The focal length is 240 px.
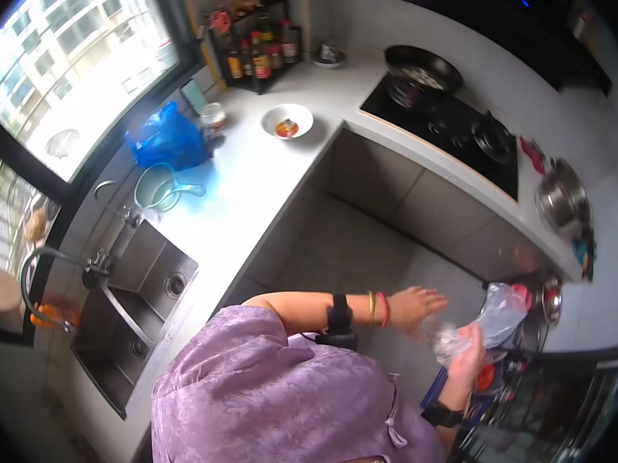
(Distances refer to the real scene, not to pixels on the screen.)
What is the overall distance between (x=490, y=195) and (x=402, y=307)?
711 millimetres

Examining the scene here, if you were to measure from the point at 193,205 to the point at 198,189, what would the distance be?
0.586 feet

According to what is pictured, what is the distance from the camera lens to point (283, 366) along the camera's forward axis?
20.5 centimetres

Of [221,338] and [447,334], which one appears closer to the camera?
[221,338]

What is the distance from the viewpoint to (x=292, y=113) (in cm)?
79.5

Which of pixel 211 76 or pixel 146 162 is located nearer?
pixel 146 162

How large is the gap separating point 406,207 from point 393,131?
0.490m

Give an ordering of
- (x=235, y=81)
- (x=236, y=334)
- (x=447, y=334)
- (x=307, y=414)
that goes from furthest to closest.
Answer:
(x=235, y=81) → (x=447, y=334) → (x=236, y=334) → (x=307, y=414)

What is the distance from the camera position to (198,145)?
2.450 ft

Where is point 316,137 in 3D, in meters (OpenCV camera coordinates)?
(0.029, -0.328, 0.790)

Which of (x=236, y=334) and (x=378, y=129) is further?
(x=378, y=129)

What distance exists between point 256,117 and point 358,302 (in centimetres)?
76.9

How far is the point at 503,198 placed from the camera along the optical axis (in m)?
0.721

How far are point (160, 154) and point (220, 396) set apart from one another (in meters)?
0.812

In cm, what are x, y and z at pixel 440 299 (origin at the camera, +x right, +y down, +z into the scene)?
(25.3, 13.2, 39.5)

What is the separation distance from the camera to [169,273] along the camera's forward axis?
0.845 metres

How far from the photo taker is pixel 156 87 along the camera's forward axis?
2.070 ft

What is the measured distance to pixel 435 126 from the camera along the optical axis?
0.809 m

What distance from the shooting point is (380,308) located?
1.171ft

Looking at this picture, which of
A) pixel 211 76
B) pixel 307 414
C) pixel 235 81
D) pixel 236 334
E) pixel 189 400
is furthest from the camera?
pixel 235 81

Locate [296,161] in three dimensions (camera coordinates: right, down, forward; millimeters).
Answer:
(-40, -229, 761)

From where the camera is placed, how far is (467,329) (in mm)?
345

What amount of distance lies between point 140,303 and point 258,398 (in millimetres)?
948
